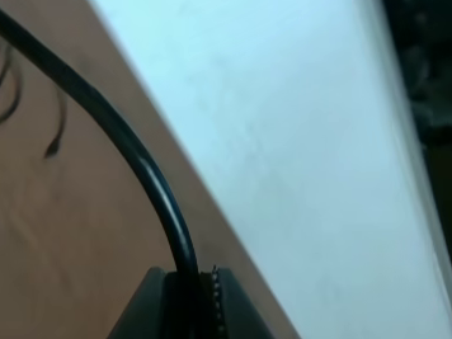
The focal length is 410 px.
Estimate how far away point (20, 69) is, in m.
0.50
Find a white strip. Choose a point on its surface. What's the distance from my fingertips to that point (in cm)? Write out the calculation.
Where the fingertips would meet: pixel (188, 289), depth ≈ 9.5 cm
White strip: pixel (291, 107), depth ≈ 66.7 cm
Forward = object depth - fingertip depth = 66.7 - 9.5 = 57.2 cm
Right of the fingertips ≈ 16.0 cm
Down from the fingertips ≈ -9.3 cm
Distance = √(forward² + right² + down²) = √(57.2² + 16.0² + (-9.3)²) = 60.1 cm
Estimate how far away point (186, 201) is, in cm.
74.8
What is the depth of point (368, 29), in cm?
57.1
